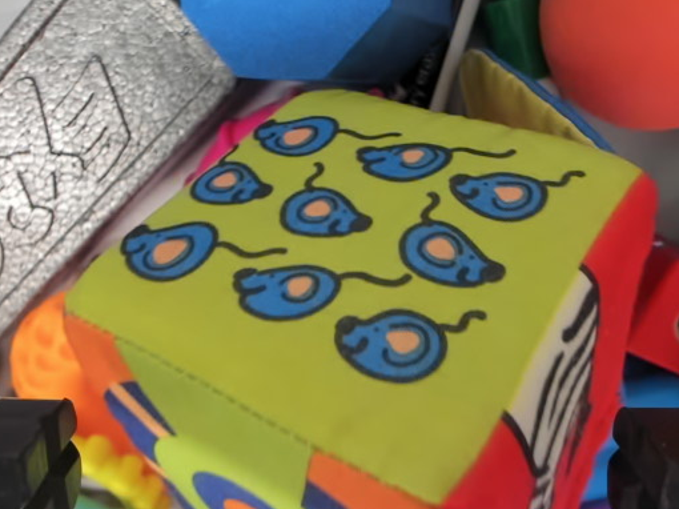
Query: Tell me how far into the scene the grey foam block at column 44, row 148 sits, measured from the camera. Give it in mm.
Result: Approx. 184 mm
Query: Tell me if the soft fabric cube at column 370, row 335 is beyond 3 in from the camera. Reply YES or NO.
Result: YES
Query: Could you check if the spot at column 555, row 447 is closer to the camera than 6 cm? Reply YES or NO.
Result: NO
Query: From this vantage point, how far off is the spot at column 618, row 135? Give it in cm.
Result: Approx. 20.5 cm
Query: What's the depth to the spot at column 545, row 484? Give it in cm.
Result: Approx. 10.5 cm
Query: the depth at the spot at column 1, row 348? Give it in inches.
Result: Approx. 9.0 in
